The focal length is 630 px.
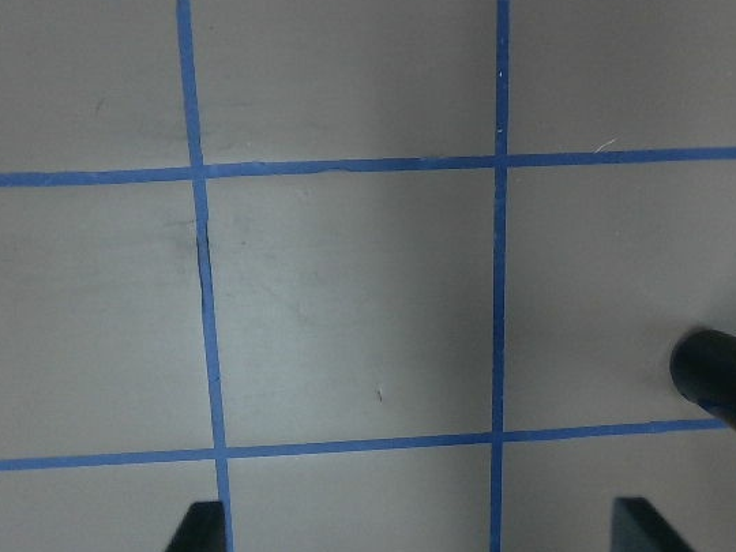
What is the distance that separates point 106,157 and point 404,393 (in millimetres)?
307

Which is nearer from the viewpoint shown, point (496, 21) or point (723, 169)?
point (496, 21)

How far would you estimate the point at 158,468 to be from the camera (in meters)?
0.54

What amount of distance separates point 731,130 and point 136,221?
1.596 ft

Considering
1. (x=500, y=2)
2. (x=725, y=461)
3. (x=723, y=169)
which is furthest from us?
(x=725, y=461)

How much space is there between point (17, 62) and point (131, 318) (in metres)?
0.21

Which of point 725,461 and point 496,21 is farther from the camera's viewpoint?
point 725,461

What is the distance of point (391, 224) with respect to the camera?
20.19 inches

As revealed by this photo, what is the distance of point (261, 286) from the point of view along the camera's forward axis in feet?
1.69

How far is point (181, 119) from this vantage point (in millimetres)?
487

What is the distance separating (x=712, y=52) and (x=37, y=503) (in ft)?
2.21

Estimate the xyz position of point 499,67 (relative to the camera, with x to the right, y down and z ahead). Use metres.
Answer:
(0.103, -0.163, 0.495)

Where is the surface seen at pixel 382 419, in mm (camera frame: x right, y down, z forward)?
(12, 124, 544)

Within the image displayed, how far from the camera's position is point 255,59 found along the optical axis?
1.582 ft

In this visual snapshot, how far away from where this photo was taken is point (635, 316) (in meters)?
0.54

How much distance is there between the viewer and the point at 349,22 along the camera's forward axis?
1.580ft

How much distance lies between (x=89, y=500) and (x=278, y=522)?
0.537 ft

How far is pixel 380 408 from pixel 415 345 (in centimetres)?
6.3

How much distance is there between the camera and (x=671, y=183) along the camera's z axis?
1.712 feet

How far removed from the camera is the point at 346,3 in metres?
0.48

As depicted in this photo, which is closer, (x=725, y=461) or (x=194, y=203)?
(x=194, y=203)

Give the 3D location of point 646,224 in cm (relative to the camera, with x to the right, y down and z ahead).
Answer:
(23.3, -4.3, 52.7)

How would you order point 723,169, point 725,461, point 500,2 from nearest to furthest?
point 500,2 < point 723,169 < point 725,461
